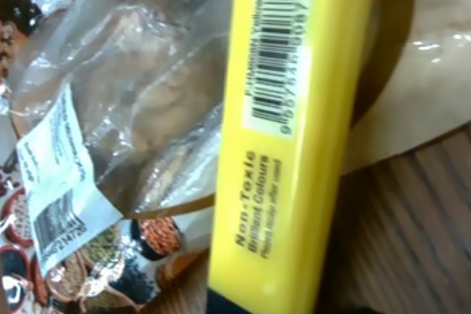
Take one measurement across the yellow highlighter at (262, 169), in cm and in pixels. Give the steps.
Physical size ~ 2.4 cm
Endpoints: (219, 166), (337, 176)
Size in the image = sqrt((337 - 219)**2 + (176 - 166)**2) = 118 px
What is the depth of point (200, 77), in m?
0.11
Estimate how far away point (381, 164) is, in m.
0.10
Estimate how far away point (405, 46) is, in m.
0.09
